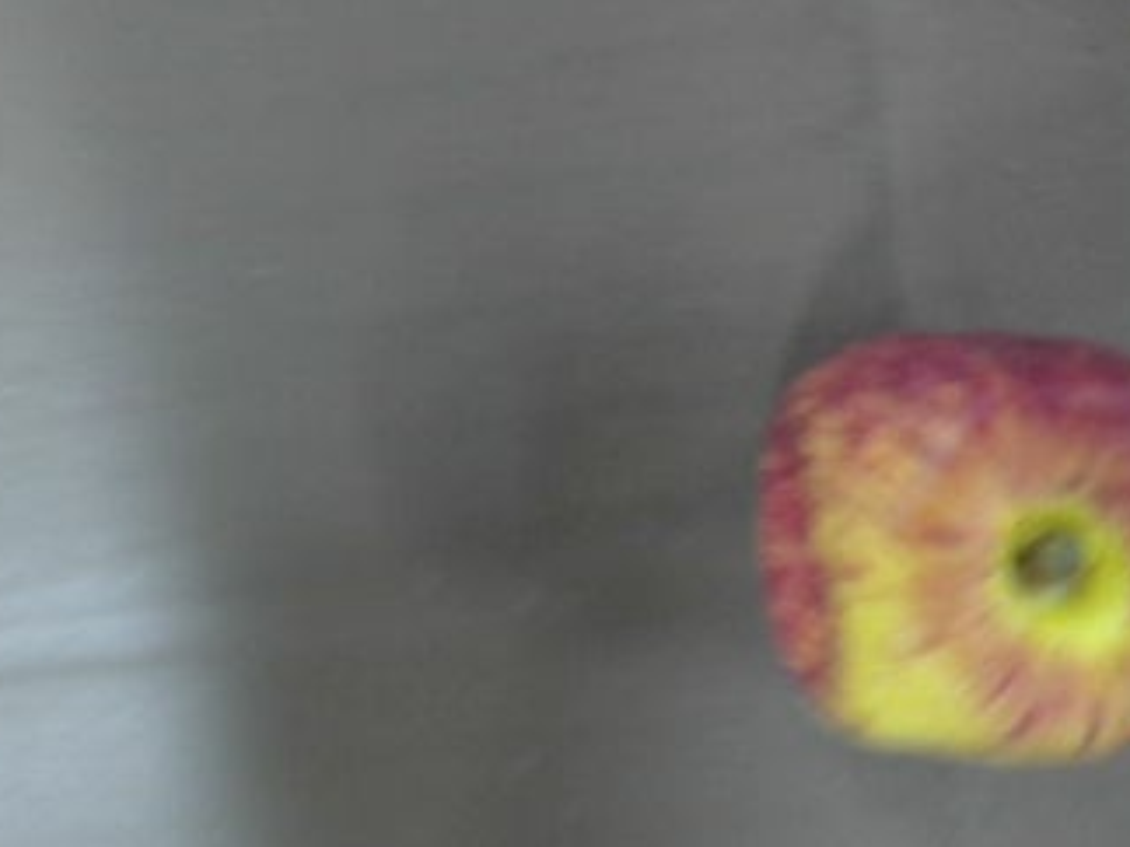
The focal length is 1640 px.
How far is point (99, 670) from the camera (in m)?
0.30
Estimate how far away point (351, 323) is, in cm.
28.3
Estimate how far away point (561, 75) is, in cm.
27.2
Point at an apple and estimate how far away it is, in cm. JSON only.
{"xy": [1005, 519], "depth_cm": 22.0}
